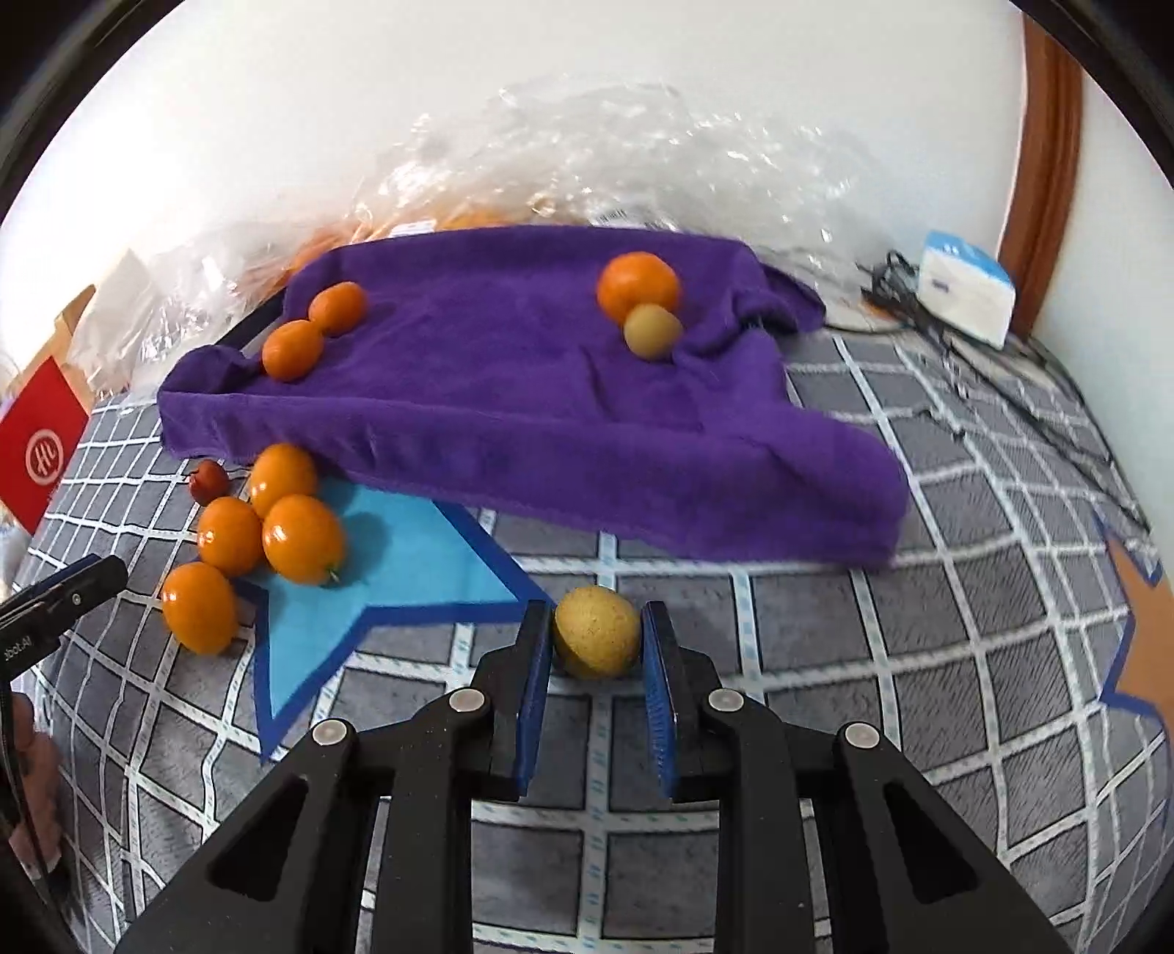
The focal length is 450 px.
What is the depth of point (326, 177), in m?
0.34
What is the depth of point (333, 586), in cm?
14.0
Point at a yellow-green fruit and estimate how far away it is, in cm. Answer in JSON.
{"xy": [596, 632], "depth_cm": 10.6}
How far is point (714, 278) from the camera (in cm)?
24.5
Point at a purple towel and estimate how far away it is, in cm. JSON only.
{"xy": [515, 398], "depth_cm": 19.1}
